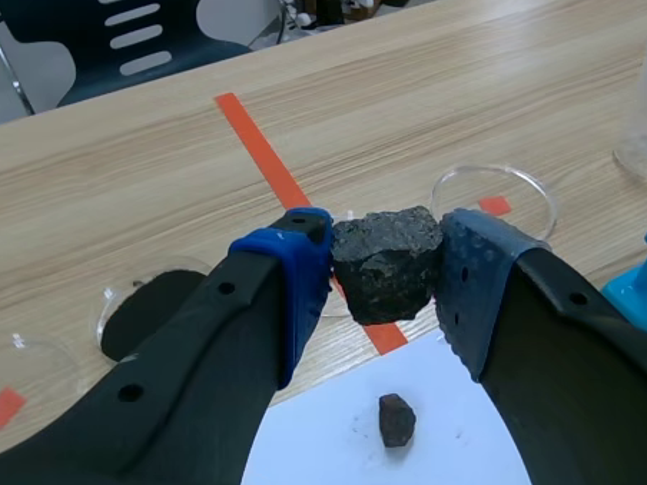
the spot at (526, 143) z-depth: 48.1 cm
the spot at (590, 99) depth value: 52.2 cm
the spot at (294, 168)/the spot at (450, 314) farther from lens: the spot at (294, 168)
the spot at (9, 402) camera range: 33.5 cm
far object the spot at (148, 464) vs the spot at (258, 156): the spot at (258, 156)
